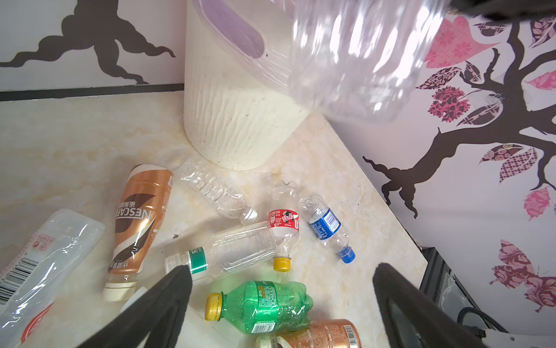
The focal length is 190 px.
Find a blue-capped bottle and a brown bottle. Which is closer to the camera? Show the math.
Blue-capped bottle: at (329, 228), depth ≈ 41.0 cm
Brown bottle: at (143, 202), depth ≈ 26.7 cm
Compare the depths: 26.7 < 41.0
Closer: brown bottle
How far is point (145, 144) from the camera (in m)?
0.36
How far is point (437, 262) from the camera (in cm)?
60.6
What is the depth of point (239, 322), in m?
0.27
